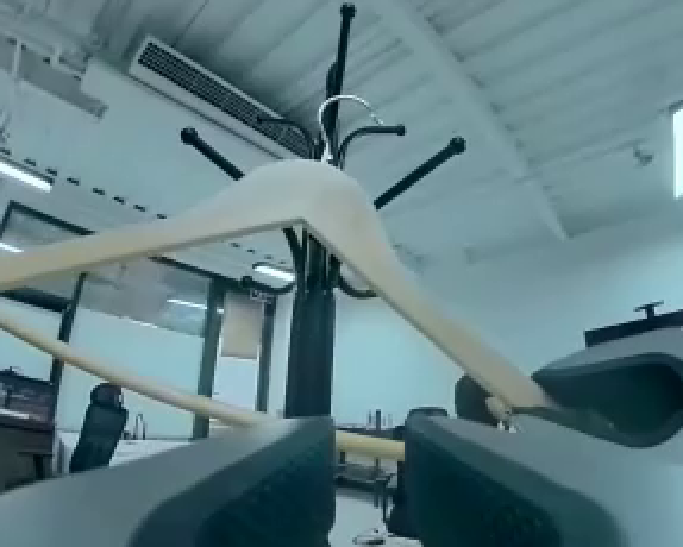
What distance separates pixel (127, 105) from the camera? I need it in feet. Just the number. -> 9.7
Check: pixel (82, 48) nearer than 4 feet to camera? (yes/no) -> no
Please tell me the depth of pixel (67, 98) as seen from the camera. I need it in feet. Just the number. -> 10.4
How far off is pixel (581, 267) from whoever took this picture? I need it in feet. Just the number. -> 17.6
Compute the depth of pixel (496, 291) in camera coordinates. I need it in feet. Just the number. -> 20.9
